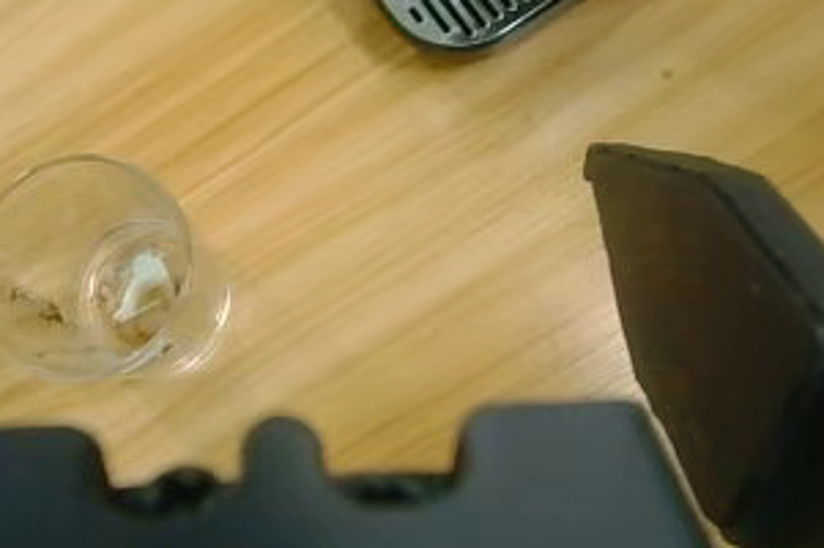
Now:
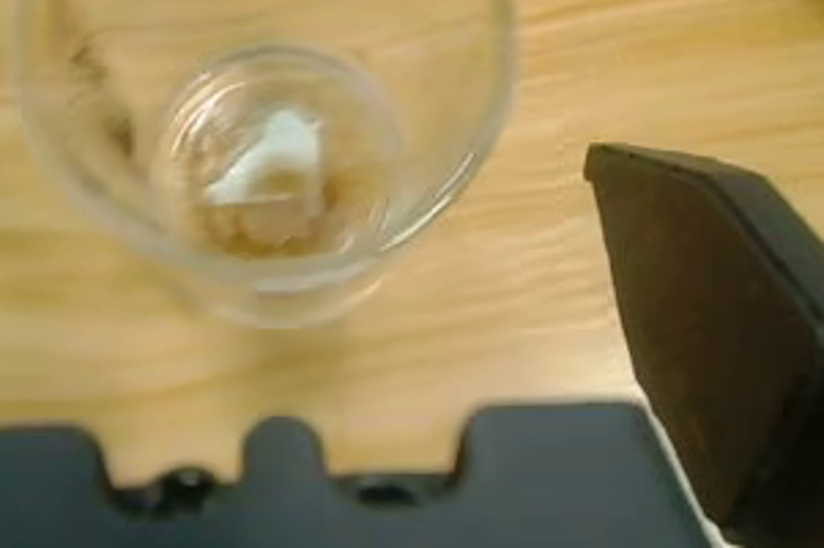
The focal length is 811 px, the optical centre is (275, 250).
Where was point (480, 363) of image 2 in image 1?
[294, 350]
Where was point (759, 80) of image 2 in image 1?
[387, 131]
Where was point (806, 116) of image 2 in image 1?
[419, 140]
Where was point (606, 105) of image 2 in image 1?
[310, 179]
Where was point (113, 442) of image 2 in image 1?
[118, 474]
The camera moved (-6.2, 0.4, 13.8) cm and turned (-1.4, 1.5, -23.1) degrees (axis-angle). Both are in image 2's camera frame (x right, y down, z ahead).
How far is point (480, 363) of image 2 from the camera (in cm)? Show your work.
In image 1: (294, 350)
Lens distortion: small
With the camera's turn undone = (294, 350) rotated by (1.4, -1.5, 23.1) degrees = (237, 326)
Parallax in x = 237 - 480 = -243 px
Pixels from centre = 237 - 275 = -38 px
Depth = (focal length · move right - pixels from centre · move ahead) / parallax = (811 · (-6.2) - (-38) · 13.8) / (-243) = (-5028.2 - (-524.4)) / (-243) = -4503.8 / (-243) = 18.5 cm
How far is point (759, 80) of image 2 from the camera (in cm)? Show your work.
In image 1: (387, 131)
Lens distortion: small
With the camera's turn undone = (387, 131) rotated by (1.4, -1.5, 23.1) degrees = (408, 161)
Parallax in x = 408 - 759 = -351 px
Pixels from centre = 408 - 275 = 133 px
Depth = (focal length · move right - pixels from centre · move ahead) / parallax = (811 · (-6.2) - 133 · 13.8) / (-351) = (-5028.2 - 1835.4) / (-351) = -6863.6 / (-351) = 19.6 cm
